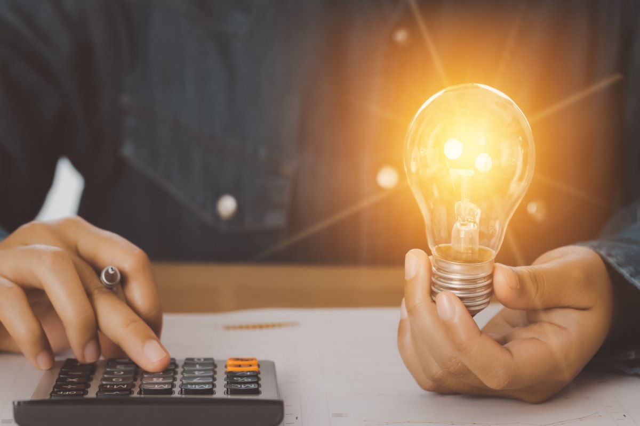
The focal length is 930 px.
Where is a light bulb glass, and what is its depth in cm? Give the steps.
Location: (468, 183)
Edge pixels: (471, 85), (471, 313)
Apparent size = 313 - 85 = 228 px
Physical size ~ 10.3 cm
Distance from the camera = focal length * physical size / apparent size = 930 * 10.3 / 228 = 42.0 cm
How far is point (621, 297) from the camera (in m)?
0.472
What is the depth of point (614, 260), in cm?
46.9
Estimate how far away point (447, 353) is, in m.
0.408
